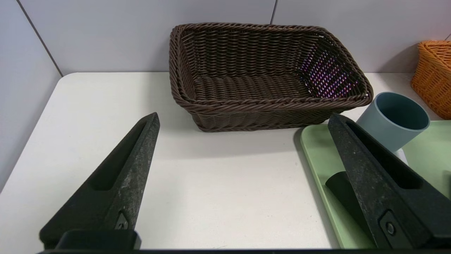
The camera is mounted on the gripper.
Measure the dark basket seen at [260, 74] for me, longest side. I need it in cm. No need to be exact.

Probably 30 cm.

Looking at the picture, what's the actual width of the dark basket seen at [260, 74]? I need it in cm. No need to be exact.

That'd be about 19 cm.

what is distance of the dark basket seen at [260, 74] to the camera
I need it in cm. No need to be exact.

Its depth is about 47 cm.

